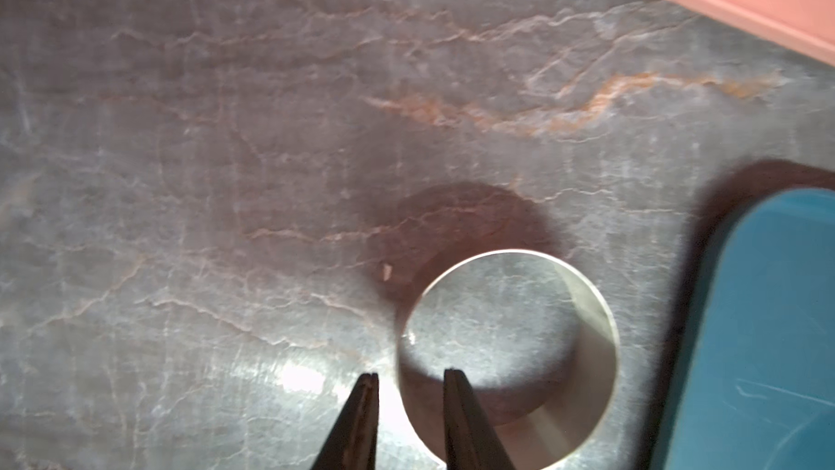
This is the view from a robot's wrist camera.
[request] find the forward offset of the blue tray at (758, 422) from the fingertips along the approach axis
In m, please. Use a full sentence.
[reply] The remaining forward travel before the fingers are even with the blue tray at (758, 422) is 0.021 m.
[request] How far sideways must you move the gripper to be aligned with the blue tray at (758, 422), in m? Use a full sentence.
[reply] Compared with the fingertips, the blue tray at (758, 422) sits off to the side by 0.156 m right.
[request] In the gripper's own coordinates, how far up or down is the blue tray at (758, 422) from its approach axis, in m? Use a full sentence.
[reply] Looking through the wrist camera, the vertical separation between the gripper's forward line and the blue tray at (758, 422) is 0.054 m down.
